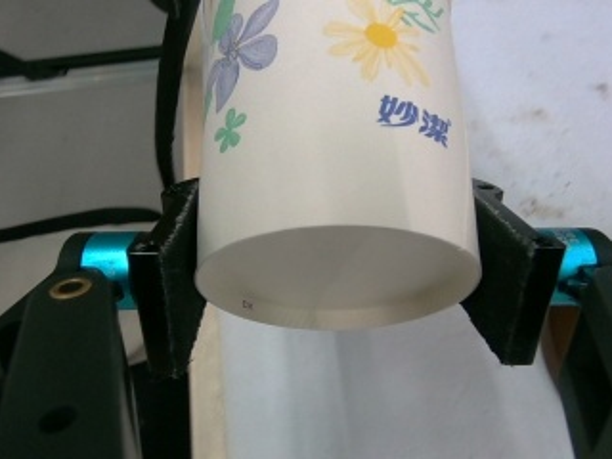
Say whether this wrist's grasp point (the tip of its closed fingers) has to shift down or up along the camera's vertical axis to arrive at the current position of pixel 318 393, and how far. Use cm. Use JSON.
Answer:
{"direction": "down", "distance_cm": 6.4}

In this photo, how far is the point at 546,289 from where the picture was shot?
0.244 feet

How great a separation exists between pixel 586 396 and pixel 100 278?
8.4 cm

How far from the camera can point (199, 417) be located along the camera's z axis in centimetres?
17.6

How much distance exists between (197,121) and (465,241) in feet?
0.816

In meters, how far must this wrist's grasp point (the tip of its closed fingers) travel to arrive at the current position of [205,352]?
0.107

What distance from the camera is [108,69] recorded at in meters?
1.340

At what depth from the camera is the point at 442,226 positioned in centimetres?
6.8

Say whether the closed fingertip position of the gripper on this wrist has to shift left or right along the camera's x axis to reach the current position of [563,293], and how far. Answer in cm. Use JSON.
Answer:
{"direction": "right", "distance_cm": 4.3}

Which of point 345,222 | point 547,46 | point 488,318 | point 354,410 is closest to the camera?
point 345,222

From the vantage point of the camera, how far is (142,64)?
1343mm

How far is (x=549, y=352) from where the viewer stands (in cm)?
17.5

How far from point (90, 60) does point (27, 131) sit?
1.066 ft

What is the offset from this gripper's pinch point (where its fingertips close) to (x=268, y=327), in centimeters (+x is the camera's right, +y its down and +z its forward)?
(-2.3, 4.0, 8.4)

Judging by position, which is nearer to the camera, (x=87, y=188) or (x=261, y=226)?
(x=261, y=226)

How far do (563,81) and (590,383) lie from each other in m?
0.273

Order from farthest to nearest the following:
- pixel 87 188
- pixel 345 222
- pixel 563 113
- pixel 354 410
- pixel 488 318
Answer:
pixel 87 188, pixel 563 113, pixel 354 410, pixel 488 318, pixel 345 222

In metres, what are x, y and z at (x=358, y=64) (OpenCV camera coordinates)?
(0.009, -0.027, 0.068)

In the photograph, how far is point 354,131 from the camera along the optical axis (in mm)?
66

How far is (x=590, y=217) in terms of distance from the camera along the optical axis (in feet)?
0.722

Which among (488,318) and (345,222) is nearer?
(345,222)

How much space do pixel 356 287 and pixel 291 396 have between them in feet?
0.372

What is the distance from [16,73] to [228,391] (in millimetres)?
1572

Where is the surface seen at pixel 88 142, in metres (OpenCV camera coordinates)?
(-0.620, -0.248, 1.163)

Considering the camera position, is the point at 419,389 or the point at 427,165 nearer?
the point at 427,165

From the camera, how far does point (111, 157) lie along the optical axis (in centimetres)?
112.9

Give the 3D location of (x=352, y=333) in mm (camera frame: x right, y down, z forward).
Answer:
(21, 48, 192)
